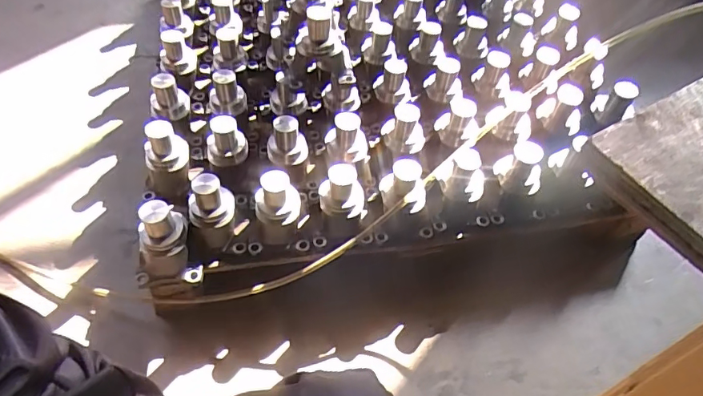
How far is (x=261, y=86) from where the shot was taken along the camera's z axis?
1.247m

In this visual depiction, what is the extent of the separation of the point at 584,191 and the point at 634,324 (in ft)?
0.932

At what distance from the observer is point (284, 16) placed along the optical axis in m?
1.213

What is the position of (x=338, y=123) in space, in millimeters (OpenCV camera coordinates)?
(-26, -146, 952)

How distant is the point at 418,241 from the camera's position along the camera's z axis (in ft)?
3.061

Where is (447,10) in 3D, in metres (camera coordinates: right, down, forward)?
(0.231, -0.451, 1.173)

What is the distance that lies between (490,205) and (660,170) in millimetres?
431

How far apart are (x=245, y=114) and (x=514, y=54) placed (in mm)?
635

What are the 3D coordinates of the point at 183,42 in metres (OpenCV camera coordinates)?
(-0.478, -0.441, 1.375)

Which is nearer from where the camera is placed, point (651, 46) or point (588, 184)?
point (588, 184)

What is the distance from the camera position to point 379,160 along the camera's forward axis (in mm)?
1066

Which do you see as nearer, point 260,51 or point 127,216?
point 127,216

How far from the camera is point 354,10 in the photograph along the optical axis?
1.251m

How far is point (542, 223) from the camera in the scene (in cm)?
95.8

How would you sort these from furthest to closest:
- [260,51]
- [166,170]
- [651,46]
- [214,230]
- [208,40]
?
[208,40], [260,51], [651,46], [166,170], [214,230]

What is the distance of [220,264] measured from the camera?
35.43 inches

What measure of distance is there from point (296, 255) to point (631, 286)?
0.694m

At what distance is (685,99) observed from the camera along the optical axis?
58.2 centimetres

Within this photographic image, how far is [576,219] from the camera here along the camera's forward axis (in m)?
0.960

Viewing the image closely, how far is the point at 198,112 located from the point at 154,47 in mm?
1177

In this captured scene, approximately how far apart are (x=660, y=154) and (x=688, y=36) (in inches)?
29.21

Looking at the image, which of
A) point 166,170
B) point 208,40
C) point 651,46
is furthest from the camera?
point 208,40

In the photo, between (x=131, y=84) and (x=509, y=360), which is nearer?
(x=509, y=360)
